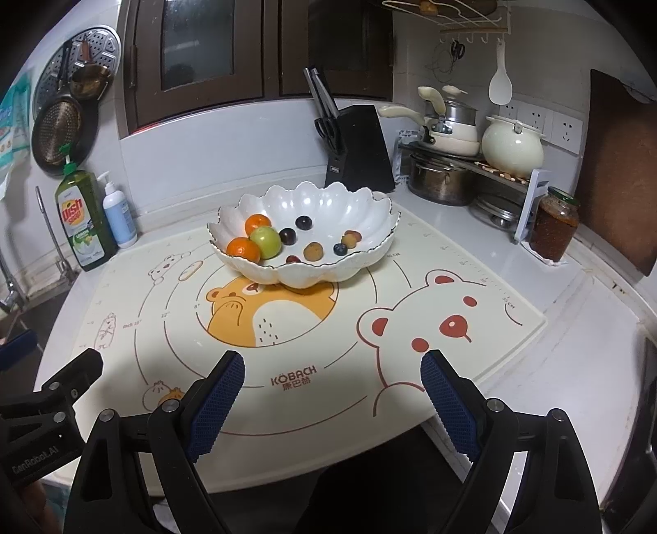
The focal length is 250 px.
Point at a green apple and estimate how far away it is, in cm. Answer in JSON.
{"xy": [266, 242], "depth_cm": 35.2}
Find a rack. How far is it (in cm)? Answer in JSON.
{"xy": [498, 173], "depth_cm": 42.5}
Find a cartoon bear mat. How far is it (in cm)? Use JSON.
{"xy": [506, 325], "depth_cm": 27.2}
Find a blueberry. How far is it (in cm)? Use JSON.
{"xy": [340, 248], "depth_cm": 37.3}
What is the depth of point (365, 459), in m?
0.172
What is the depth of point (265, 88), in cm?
50.1
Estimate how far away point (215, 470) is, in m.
0.152
